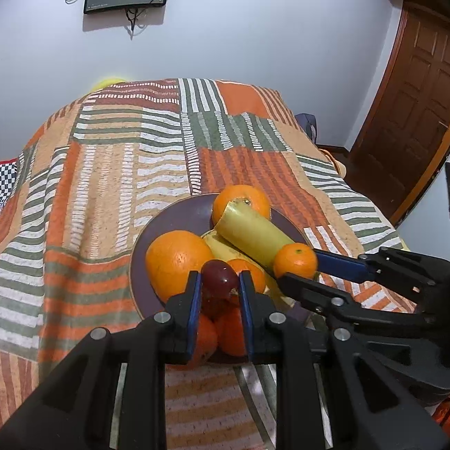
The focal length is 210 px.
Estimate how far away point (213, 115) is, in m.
0.395
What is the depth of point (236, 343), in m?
0.141
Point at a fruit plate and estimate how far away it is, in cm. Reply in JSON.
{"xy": [190, 214], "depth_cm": 24.3}
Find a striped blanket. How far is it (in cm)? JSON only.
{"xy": [69, 266], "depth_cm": 17.0}
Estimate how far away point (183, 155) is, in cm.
32.3
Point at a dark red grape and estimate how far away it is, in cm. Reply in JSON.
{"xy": [219, 280], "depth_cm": 11.2}
